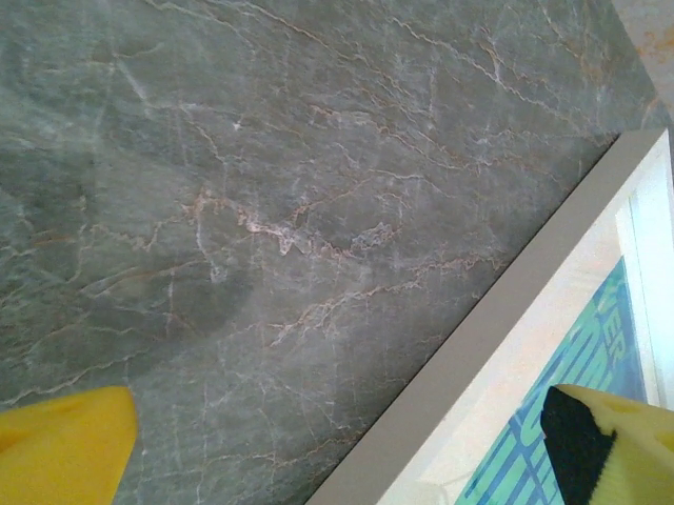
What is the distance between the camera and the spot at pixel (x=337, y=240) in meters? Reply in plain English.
Roughly 0.154 metres.
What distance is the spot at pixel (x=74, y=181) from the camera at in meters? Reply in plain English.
0.104 metres.
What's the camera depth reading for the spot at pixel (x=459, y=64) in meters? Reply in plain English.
Roughly 0.181 metres from the viewpoint.
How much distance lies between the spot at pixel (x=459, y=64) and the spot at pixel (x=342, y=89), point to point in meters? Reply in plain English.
It's about 0.067 metres.
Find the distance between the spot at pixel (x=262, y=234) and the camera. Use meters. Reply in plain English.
It's about 0.136 metres away.
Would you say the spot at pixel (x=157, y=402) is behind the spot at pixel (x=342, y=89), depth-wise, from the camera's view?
Nope.
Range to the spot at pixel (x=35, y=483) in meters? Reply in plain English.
Looks like 0.067 metres.
